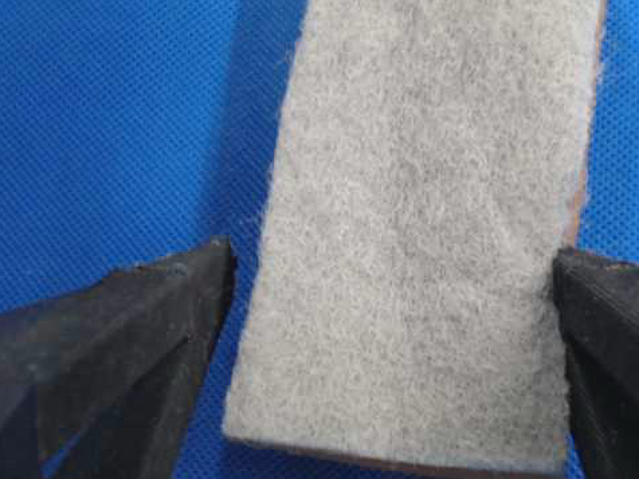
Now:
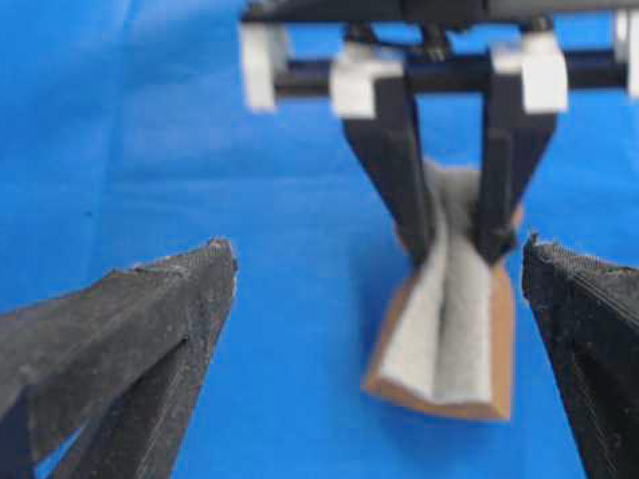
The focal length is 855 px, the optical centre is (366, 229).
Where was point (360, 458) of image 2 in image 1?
out of view
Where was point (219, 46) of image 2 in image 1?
out of view
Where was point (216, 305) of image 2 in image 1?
on the gripper
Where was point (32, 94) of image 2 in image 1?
out of view
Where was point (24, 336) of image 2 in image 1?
on the gripper
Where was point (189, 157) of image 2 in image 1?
out of view
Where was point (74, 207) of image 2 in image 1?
out of view
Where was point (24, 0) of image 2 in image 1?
out of view
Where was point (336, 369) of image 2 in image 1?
out of view
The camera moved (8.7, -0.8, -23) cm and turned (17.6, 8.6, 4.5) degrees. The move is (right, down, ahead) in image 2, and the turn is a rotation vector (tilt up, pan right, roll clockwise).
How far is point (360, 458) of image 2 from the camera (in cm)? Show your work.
In image 1: out of view, so can't triangulate
Estimated depth: about 34.8 cm
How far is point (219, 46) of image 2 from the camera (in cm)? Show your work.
In image 1: out of view, so can't triangulate
Estimated depth: about 44.7 cm
